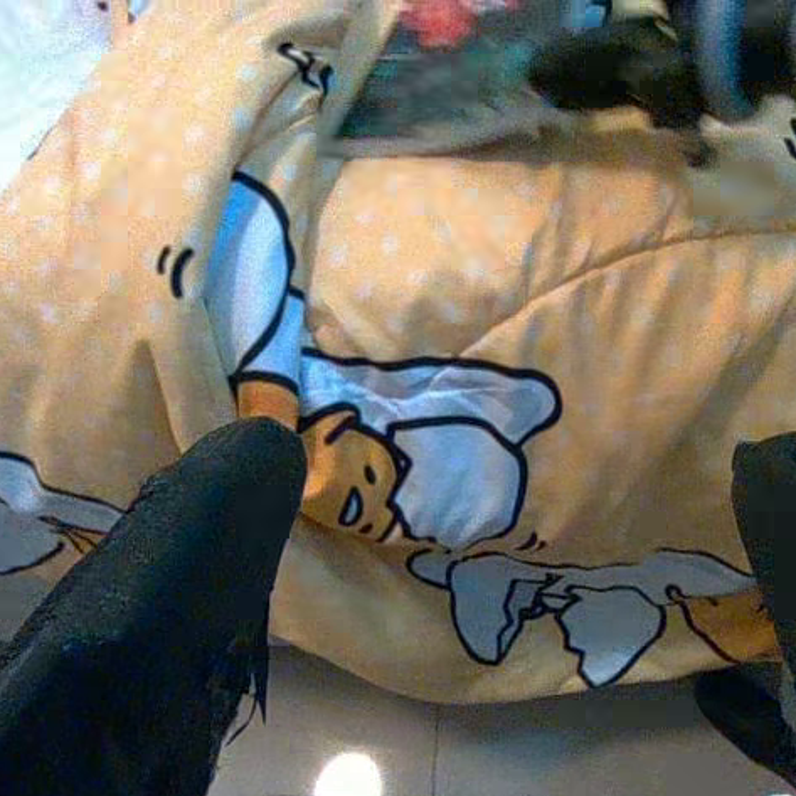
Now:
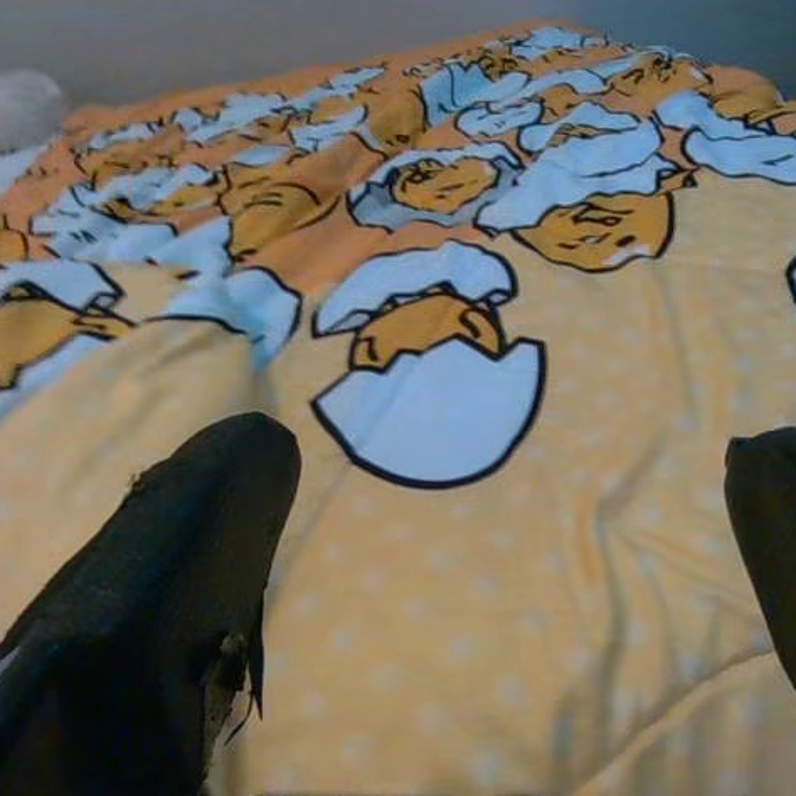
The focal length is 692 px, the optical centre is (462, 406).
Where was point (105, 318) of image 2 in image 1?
out of view
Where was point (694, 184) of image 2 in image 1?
out of view
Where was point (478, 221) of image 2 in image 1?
out of view
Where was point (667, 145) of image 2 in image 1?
out of view
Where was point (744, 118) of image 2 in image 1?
out of view
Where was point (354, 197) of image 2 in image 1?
out of view
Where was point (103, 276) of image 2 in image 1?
out of view
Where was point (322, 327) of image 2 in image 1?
out of view
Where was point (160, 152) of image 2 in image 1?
out of view
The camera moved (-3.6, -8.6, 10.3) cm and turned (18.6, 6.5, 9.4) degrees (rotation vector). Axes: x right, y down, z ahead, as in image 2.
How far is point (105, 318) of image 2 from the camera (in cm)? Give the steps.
In image 1: out of view, so can't triangulate
Depth ≈ 43.6 cm
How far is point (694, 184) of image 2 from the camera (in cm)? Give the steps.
In image 1: out of view, so can't triangulate
Depth ≈ 54.6 cm
